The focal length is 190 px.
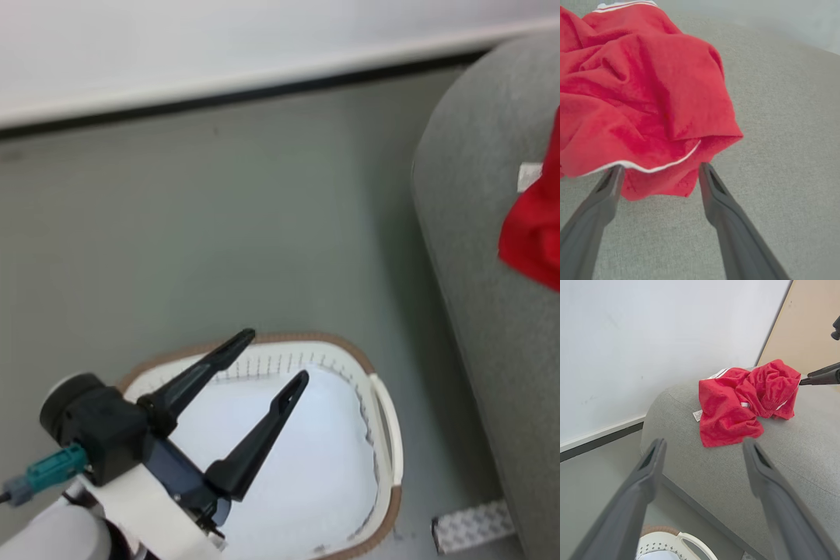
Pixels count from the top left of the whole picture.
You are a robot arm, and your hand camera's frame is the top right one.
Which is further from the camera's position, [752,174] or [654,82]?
[752,174]

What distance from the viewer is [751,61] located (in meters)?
0.314

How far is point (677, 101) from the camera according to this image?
0.393 ft

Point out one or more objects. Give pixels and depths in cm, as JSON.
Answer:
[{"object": "clothing", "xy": [617, 94], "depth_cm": 11.1}, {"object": "seat", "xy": [803, 136], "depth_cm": 29.6}]

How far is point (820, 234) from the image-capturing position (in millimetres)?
258

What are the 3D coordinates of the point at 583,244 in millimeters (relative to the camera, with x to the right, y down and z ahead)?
(-39, 36, 56)

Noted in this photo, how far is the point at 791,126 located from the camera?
292 millimetres

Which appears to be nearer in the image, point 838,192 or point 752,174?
point 752,174

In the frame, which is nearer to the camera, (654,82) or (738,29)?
(654,82)

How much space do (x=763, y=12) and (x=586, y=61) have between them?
24.32 inches

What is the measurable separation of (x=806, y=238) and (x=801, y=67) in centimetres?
27.1

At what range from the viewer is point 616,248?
6.54 inches

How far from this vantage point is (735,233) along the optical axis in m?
0.070

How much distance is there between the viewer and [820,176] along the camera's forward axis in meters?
0.286

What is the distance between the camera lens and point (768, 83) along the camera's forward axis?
12.04 inches

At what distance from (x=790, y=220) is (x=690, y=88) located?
21.1cm

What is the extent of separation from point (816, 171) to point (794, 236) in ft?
0.314

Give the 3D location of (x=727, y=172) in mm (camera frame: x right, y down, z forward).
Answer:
(31, 38, 228)
